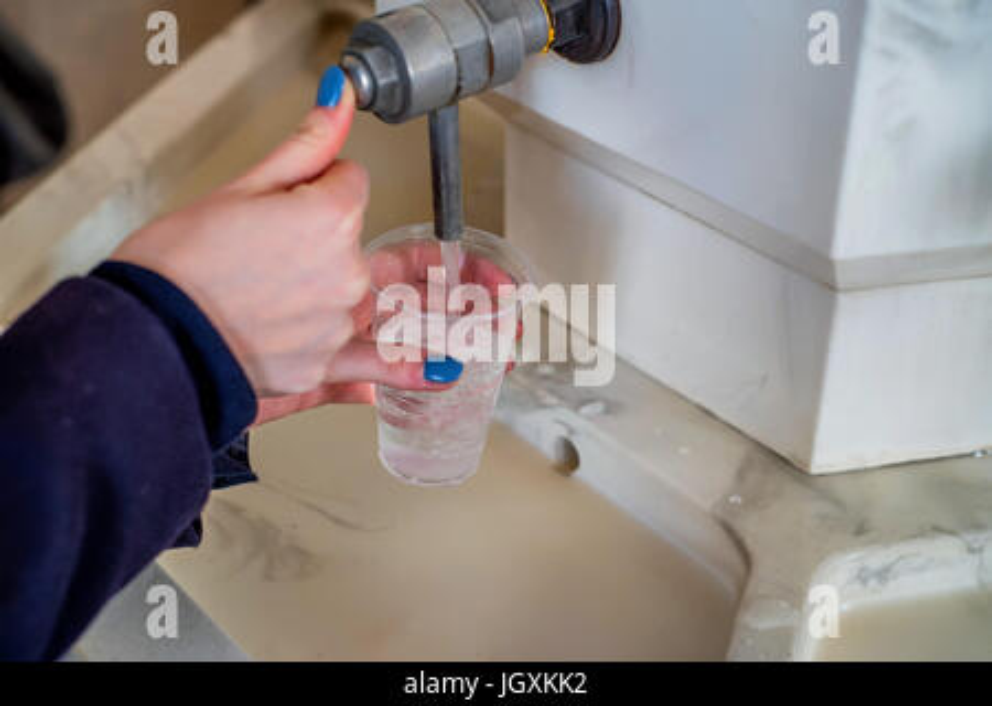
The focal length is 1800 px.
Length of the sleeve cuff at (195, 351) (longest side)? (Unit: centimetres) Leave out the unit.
7.5
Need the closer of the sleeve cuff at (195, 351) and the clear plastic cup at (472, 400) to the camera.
sleeve cuff
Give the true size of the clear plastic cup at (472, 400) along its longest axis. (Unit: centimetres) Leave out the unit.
9.8
